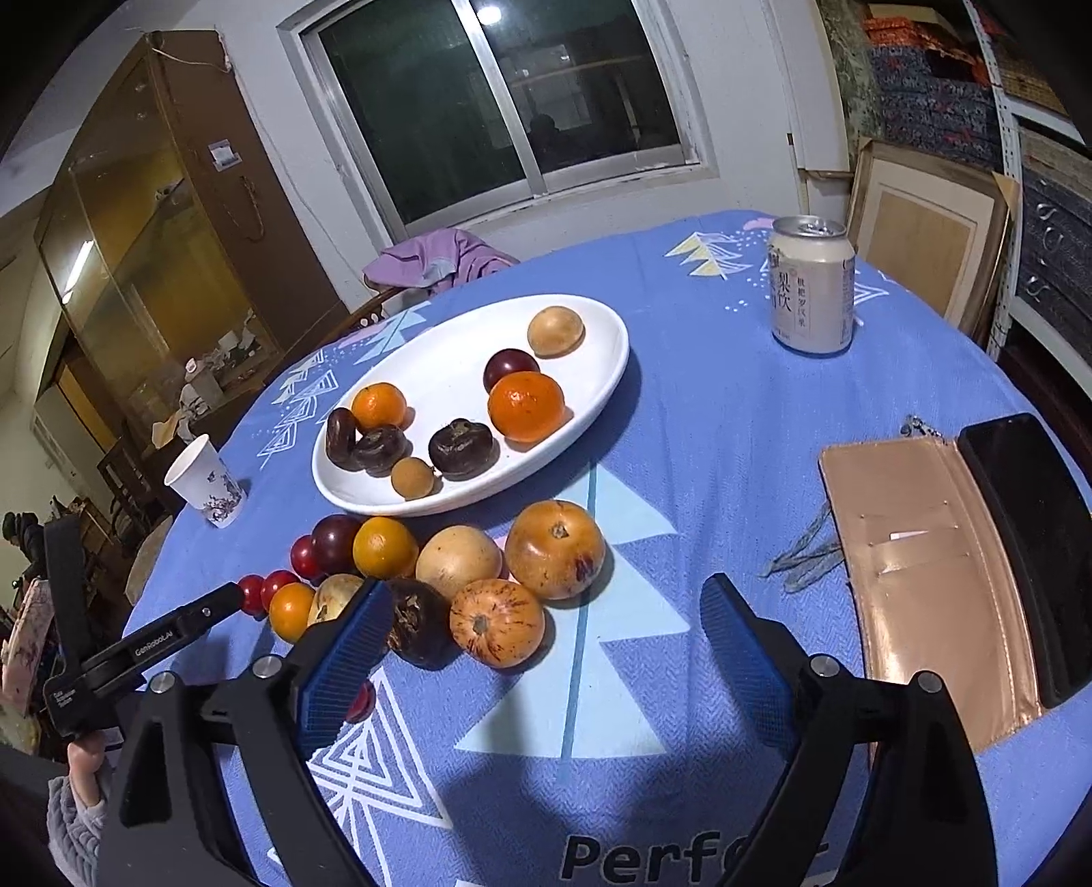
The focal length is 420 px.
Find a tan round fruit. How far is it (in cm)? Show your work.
Pixel: (555, 549)
Opposite edges: (516, 520), (595, 576)
Size in the image = √((595 - 516)² + (576 - 520)²) = 97 px
Actual size ≈ 4.2 cm
Distance from the camera = focal length × actual size / size in the image = 420 × 4.2 / 97 = 18.2 cm
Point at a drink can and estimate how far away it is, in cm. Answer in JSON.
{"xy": [813, 254], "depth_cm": 20.0}
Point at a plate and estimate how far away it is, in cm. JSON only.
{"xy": [437, 368], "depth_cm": 38.3}
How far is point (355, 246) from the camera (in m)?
1.223
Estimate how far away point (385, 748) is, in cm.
15.5
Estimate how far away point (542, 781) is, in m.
0.130
